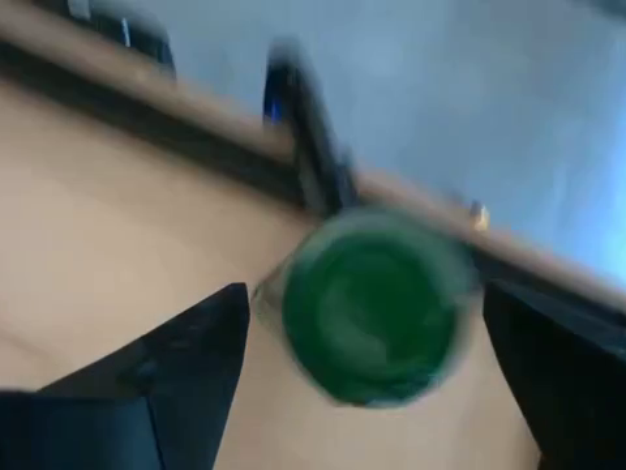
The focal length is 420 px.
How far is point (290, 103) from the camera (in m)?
0.187
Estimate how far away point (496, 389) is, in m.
0.213
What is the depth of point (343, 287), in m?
0.095
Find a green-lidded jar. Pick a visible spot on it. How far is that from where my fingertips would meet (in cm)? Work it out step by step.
Where the fingertips would meet: pixel (364, 307), depth ≈ 10.9 cm
Green-lidded jar: pixel (371, 310), depth ≈ 9.6 cm
Forward = object depth - fingertip depth = 9.6 - 10.9 = -1.3 cm
Right of the fingertips ≈ 0.0 cm
Down from the fingertips ≈ -0.2 cm
Distance = √(forward² + right² + down²) = √((-1.3)² + 0.0² + (-0.2)²) = 1.3 cm
